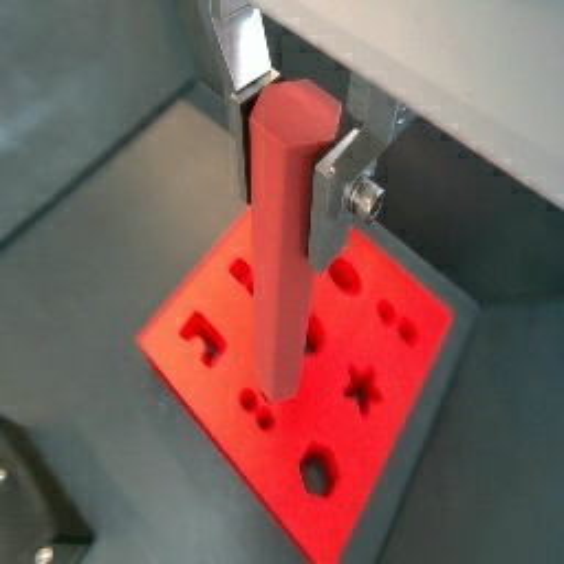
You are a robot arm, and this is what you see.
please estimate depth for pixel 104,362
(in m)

0.373

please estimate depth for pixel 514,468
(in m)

0.289

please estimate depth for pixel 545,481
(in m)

0.270

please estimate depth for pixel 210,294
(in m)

0.356

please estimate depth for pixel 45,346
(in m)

0.376

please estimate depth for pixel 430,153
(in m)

0.390

